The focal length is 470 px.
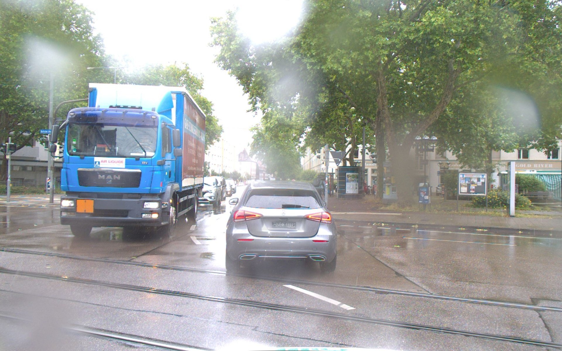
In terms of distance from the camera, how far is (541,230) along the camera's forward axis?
17.1 meters

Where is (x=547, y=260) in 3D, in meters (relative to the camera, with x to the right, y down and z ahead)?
(5.32, 1.70, 9.60)

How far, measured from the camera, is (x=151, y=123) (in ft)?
35.9

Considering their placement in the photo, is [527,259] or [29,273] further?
[527,259]

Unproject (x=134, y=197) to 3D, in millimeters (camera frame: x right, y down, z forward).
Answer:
(-3431, 548, 10718)

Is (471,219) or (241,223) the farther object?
(471,219)

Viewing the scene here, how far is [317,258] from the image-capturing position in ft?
22.6

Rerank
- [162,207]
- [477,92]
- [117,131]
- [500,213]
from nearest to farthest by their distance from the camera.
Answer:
1. [162,207]
2. [117,131]
3. [500,213]
4. [477,92]

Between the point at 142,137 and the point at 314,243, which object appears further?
the point at 142,137

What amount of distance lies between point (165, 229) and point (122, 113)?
317 centimetres

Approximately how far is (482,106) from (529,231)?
1824 cm

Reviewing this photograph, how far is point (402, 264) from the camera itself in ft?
28.1

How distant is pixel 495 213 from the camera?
76.8 feet

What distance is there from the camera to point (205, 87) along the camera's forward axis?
71929 mm

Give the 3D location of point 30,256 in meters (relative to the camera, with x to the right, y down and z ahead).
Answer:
(-4.68, 1.46, 8.66)

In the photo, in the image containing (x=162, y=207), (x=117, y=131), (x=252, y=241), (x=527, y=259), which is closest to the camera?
(x=252, y=241)

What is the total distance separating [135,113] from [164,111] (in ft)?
4.13

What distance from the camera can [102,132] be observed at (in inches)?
467

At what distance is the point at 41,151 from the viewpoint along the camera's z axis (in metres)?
66.3

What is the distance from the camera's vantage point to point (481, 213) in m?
23.7

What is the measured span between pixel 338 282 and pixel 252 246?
4.40 ft

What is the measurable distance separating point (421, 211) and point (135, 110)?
16.4 meters

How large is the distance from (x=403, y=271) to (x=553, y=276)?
240 cm
